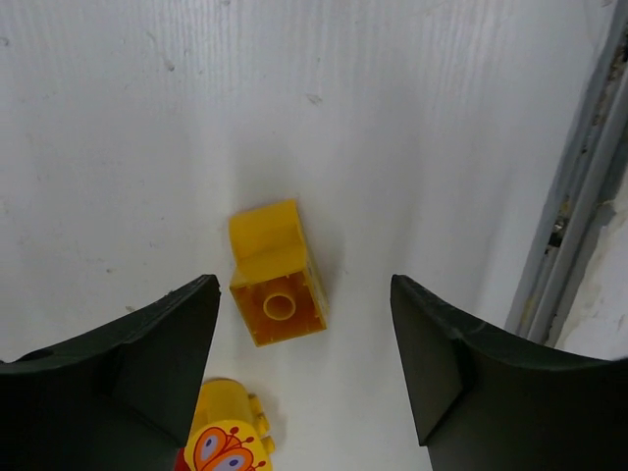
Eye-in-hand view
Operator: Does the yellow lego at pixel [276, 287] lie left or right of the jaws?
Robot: left
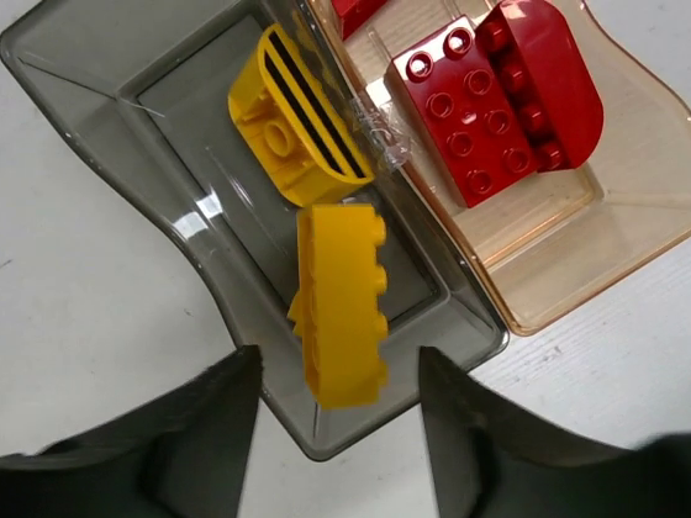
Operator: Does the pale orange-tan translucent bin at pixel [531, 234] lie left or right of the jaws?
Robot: right
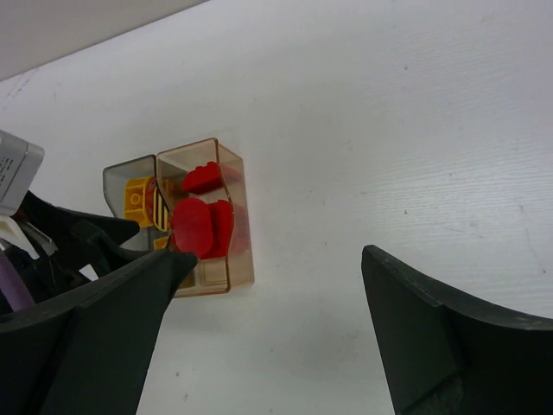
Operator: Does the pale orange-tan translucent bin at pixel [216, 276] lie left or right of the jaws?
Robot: left
